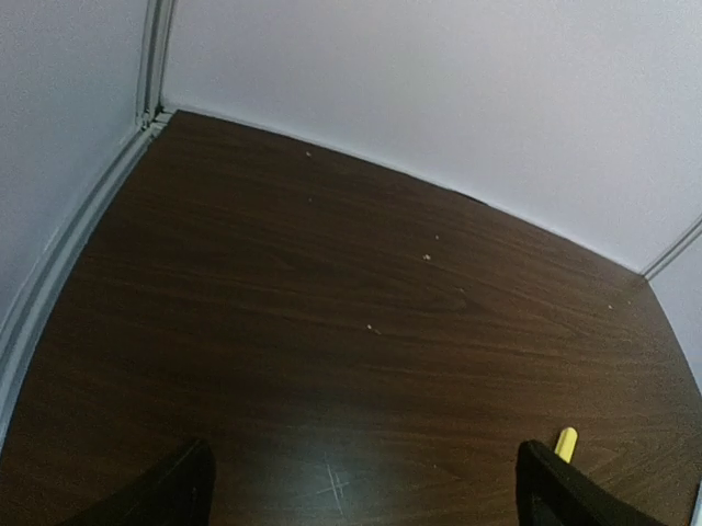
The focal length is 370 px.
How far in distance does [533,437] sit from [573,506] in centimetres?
32.2

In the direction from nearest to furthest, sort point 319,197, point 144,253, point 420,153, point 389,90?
point 144,253, point 319,197, point 389,90, point 420,153

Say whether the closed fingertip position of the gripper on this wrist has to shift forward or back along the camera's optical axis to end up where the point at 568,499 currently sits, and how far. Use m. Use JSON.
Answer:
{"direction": "back", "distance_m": 0.030}

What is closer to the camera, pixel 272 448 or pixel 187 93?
pixel 272 448

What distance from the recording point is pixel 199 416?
0.229 meters

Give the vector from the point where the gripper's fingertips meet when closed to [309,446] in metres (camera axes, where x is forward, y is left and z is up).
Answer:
(0.155, 0.038, -0.073)

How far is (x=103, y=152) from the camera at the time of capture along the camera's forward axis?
1.094 ft

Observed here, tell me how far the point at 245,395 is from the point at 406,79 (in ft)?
1.475

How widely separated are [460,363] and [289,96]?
419 millimetres

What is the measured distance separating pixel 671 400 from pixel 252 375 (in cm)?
71.5

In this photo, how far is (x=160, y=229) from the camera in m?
0.314

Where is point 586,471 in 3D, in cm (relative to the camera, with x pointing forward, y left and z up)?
(32.2, -25.5, -22.3)

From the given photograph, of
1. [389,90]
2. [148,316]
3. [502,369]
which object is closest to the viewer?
[148,316]

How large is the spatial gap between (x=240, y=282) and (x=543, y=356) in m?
0.361

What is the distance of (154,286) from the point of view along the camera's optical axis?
0.277 meters

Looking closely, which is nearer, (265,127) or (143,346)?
(143,346)

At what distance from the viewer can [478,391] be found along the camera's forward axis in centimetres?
34.1

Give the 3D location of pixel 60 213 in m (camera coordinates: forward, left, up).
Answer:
(0.269, 0.286, 0.058)

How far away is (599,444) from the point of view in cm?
35.6

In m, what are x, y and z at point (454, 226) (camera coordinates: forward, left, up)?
(0.515, -0.135, 0.069)

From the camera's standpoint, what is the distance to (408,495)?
0.250 meters

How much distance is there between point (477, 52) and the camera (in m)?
0.436

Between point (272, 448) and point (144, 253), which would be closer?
point (272, 448)

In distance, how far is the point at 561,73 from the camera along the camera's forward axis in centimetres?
45.2

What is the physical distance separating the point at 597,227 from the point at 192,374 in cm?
80.8

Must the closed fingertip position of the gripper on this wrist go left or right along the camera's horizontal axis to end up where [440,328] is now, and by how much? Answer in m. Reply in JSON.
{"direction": "right", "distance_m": 0.082}

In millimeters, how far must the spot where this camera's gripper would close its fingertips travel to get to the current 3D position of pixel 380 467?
191
